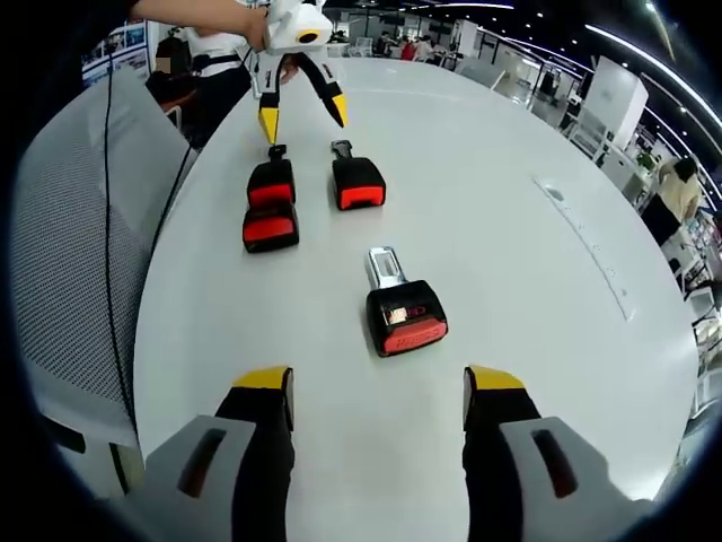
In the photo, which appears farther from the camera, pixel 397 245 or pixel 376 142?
pixel 376 142

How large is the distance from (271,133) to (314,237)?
0.154 metres

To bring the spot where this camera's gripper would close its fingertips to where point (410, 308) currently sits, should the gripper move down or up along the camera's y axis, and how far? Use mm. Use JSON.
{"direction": "up", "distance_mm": 35}

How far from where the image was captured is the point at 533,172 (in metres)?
0.362

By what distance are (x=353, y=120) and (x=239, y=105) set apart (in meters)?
0.402

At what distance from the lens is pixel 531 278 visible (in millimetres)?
209

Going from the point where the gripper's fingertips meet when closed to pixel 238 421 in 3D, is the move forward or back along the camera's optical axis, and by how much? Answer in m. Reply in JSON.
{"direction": "back", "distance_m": 0.068}

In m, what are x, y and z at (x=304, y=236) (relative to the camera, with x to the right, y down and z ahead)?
(-0.061, -0.030, 0.216)

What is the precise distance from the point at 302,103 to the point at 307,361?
1.888ft

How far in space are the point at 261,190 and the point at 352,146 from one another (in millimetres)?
178

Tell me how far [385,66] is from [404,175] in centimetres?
105.3

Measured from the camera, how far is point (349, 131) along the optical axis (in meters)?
0.360

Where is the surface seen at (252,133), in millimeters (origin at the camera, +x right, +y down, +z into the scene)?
(-222, -255, 359)

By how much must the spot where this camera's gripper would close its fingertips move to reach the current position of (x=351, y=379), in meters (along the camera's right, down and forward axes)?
(-0.016, 0.012, 0.021)

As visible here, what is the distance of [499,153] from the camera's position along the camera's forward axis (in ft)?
1.251

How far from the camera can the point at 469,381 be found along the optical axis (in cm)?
8.6

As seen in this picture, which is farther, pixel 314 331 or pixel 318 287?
pixel 318 287

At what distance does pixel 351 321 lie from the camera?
0.562 feet

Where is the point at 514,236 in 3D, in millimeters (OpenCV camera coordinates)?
(170, -38, 243)

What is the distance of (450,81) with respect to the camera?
75.0 cm

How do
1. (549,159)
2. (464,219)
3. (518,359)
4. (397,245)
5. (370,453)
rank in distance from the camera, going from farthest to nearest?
(549,159), (464,219), (397,245), (518,359), (370,453)

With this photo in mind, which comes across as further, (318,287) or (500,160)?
(500,160)

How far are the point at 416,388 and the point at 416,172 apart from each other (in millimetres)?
260

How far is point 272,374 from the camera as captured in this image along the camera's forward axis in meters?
0.089

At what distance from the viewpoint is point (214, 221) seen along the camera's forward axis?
0.723ft

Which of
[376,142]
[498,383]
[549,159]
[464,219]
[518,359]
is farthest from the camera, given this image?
[549,159]

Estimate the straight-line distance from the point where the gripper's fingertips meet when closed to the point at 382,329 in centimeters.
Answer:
3.4
